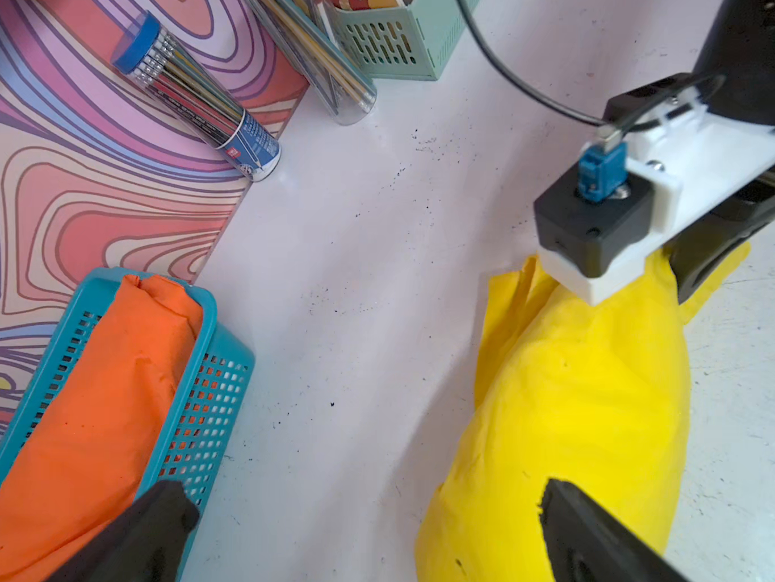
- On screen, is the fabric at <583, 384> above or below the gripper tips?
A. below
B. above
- B
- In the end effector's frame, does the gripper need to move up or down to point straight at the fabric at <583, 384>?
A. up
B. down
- B
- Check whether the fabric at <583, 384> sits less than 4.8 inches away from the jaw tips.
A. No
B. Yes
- A
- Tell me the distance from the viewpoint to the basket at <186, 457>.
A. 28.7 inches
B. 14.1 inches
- B
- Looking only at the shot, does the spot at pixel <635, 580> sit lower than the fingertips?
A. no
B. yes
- B
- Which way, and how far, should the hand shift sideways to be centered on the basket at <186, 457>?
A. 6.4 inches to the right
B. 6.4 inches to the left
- B
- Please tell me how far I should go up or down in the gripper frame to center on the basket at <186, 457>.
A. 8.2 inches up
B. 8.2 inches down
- B
